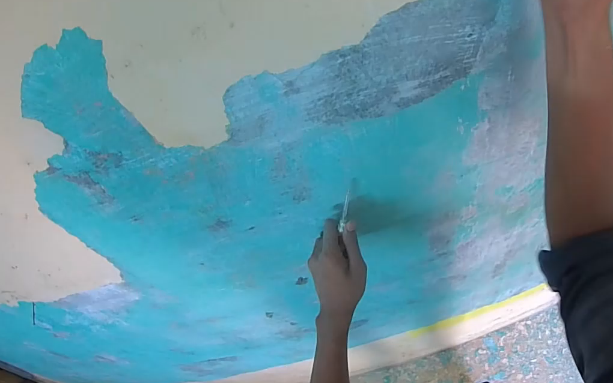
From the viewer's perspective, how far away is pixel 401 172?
480mm

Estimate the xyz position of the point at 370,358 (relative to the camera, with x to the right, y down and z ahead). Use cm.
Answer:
(25.8, 76.1, 154.4)

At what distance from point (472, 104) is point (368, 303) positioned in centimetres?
63.8

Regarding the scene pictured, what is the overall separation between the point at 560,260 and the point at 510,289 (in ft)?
3.360

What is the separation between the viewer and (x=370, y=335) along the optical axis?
1.160 metres

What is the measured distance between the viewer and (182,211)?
47.3 cm

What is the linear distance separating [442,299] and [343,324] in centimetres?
63.9

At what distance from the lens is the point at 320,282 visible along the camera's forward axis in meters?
0.501

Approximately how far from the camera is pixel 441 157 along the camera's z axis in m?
0.464

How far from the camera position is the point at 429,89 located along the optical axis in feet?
1.200

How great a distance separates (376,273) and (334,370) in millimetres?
329

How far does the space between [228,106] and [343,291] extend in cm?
28.1

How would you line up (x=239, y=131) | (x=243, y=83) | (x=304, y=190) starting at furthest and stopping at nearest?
(x=304, y=190), (x=239, y=131), (x=243, y=83)

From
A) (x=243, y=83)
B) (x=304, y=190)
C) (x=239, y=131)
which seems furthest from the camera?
(x=304, y=190)

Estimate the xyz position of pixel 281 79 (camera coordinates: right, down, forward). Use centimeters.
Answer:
(-2.5, -10.3, 33.4)

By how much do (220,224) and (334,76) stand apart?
27.5 cm

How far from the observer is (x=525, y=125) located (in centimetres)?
42.9

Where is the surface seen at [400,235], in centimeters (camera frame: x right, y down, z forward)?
(16.2, 7.8, 62.8)

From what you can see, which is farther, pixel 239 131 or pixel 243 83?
pixel 239 131

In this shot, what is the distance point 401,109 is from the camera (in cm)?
38.5

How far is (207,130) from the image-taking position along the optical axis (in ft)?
1.196
